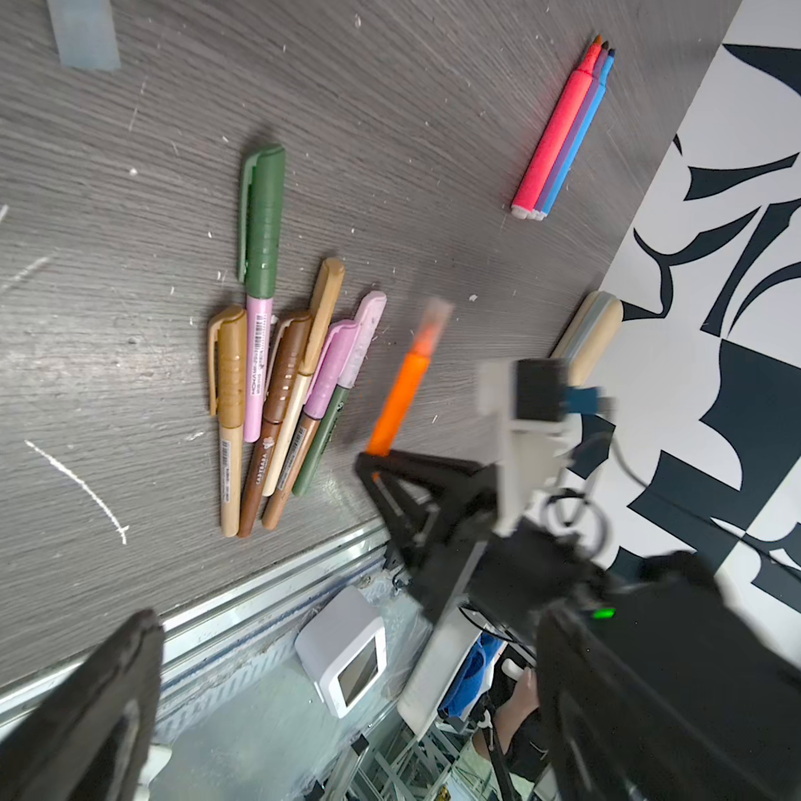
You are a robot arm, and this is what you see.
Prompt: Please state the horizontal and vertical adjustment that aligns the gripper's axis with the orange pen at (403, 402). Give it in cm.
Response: Right 4.5 cm / down 6.4 cm.

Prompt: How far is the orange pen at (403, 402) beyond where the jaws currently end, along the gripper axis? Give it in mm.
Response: 213 mm.

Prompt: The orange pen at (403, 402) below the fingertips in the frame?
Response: No.

